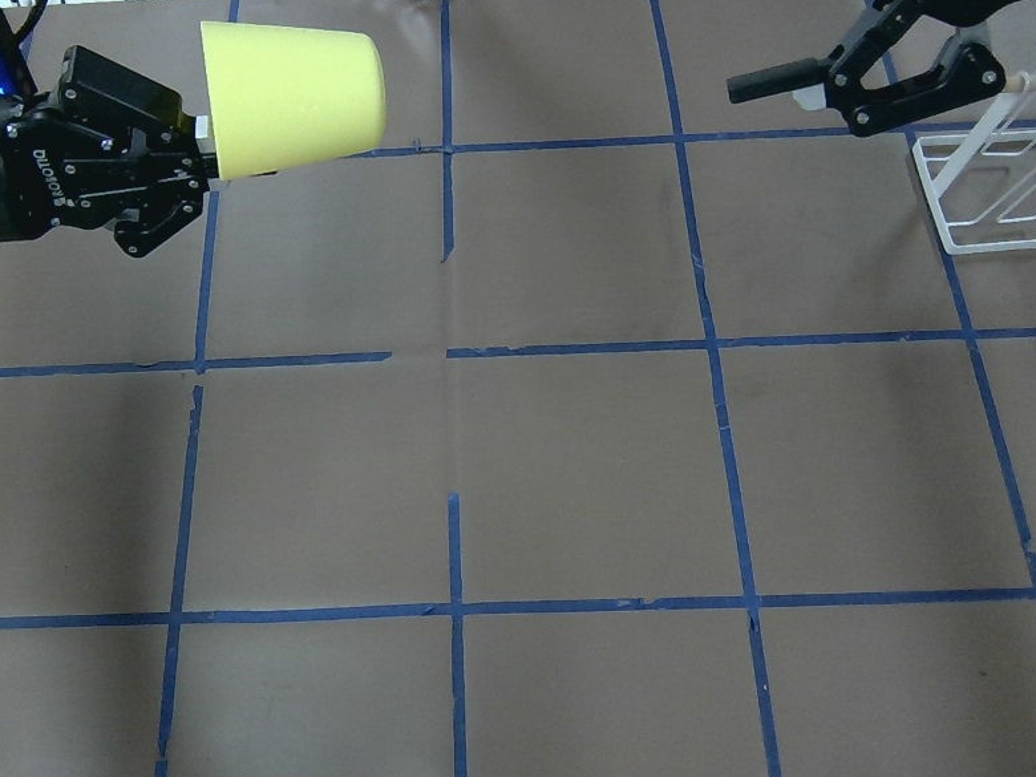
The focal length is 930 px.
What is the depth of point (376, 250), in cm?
93.9
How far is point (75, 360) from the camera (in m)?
0.90
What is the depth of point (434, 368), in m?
0.88
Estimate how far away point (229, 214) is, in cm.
96.3
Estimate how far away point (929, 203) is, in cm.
91.7
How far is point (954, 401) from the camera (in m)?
0.84
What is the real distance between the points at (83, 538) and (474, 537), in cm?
35.1
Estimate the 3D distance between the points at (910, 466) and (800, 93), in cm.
53.8
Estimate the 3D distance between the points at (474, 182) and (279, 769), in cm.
58.2
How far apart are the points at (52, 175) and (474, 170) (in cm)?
55.7
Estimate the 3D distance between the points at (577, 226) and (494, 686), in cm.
45.2
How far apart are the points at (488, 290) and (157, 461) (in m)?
0.35
